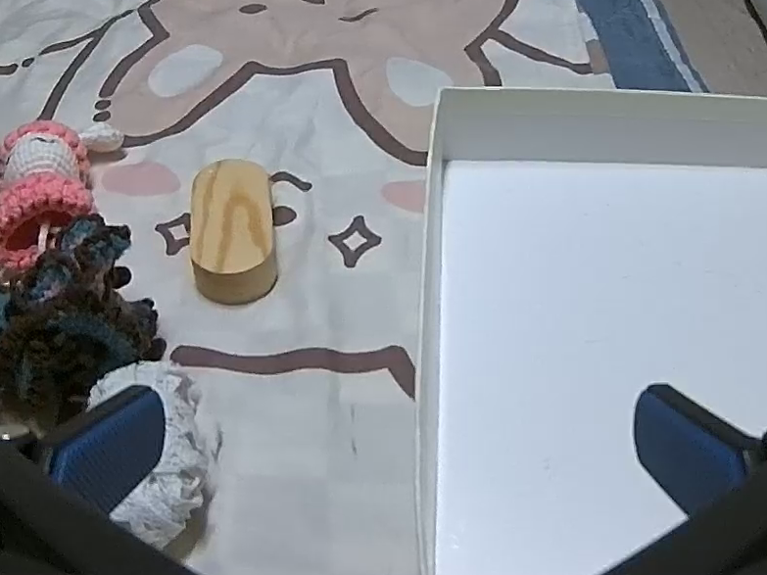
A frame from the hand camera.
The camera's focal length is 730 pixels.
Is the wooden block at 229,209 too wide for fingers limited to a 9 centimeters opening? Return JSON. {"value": false}
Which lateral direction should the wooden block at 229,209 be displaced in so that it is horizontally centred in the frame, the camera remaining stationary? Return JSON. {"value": "right"}
